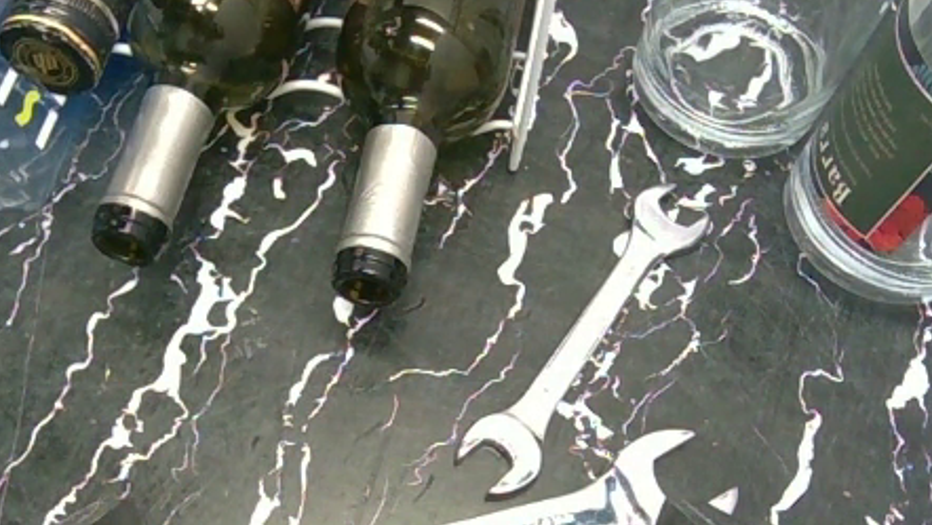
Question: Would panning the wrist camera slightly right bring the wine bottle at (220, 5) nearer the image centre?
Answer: no

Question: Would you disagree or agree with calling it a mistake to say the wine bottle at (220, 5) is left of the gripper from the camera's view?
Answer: disagree

